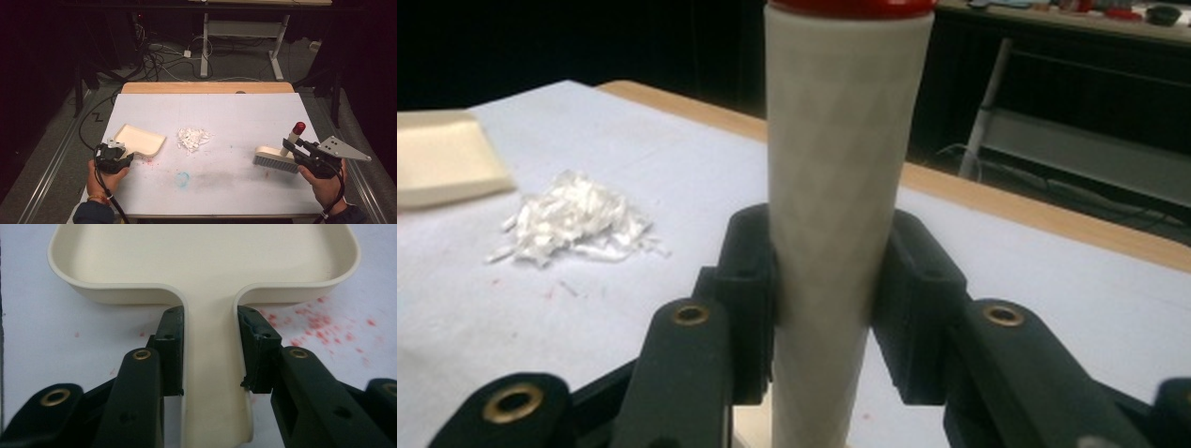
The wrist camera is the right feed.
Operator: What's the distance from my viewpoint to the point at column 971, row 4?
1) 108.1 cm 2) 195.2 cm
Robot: 1) 108.1 cm
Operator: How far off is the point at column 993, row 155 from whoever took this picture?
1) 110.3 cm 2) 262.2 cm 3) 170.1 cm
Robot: 3) 170.1 cm
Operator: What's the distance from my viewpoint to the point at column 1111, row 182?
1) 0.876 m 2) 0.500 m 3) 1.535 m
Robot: 3) 1.535 m
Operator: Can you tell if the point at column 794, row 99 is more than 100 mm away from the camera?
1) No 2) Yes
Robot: 1) No
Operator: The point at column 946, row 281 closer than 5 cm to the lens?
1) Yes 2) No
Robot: 2) No
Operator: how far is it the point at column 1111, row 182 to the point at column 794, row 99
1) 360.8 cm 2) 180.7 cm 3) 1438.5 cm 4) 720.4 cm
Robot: 2) 180.7 cm
